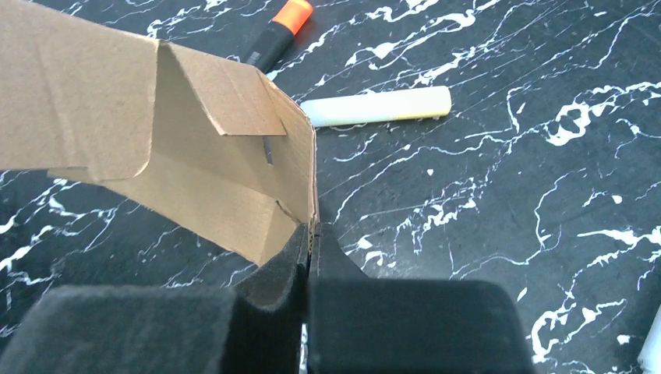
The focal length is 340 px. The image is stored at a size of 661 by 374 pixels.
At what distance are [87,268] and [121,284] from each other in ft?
0.116

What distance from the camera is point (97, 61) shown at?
4.10 inches

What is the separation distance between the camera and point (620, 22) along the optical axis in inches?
10.82

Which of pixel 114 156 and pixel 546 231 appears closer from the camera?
pixel 114 156

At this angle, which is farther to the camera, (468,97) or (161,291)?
(468,97)

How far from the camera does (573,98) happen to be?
259mm

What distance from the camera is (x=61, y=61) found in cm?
9.7

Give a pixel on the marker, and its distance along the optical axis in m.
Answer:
(281,27), 0.303 m

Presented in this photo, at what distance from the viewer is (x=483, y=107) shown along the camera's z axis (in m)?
0.267

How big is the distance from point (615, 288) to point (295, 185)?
214mm

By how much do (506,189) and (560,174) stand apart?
0.040 metres

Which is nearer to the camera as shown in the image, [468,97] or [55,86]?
[55,86]

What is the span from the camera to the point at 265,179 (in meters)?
0.179

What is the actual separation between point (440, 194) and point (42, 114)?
0.226 m

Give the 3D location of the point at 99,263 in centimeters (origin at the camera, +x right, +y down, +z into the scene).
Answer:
(-18.7, 5.9, 27.0)

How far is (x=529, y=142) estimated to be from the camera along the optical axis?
0.252 m

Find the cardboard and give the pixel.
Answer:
(140,125)

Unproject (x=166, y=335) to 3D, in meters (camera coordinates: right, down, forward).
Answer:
(-0.015, 0.013, 0.030)

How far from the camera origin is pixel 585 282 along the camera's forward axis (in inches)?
8.53
